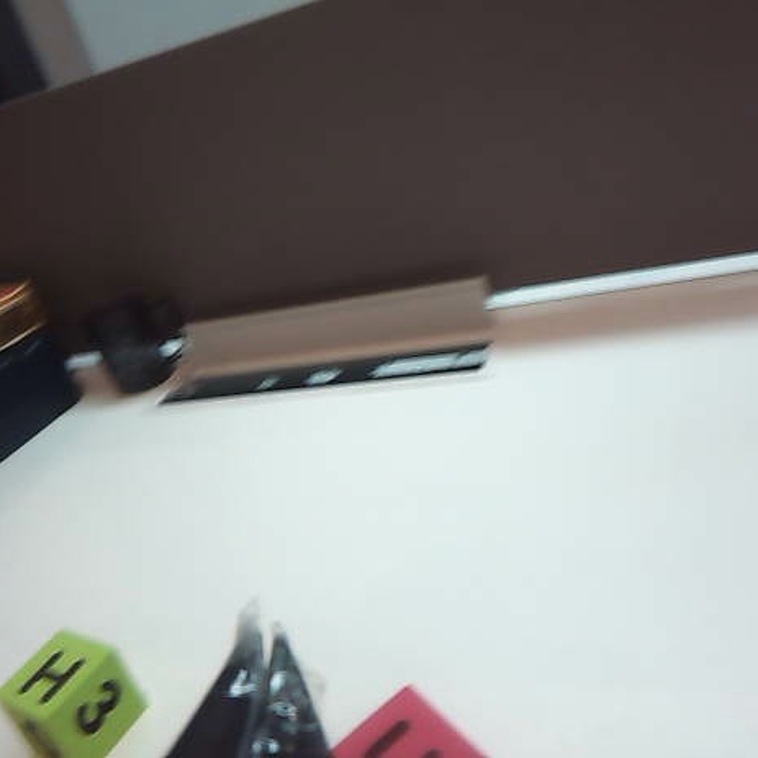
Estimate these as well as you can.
Question: A list of the two items meant to run from left to right was accidentally written right to left. Which item heads that mistaken list, the red block at pixel (411, 727) or the green block at pixel (71, 693)?
1) the red block
2) the green block
Answer: 1

Question: Does nudging the green block at pixel (71, 693) toward the left edge of the picture mean closing in on the red block at pixel (411, 727) sideways?
1) no
2) yes
Answer: 1

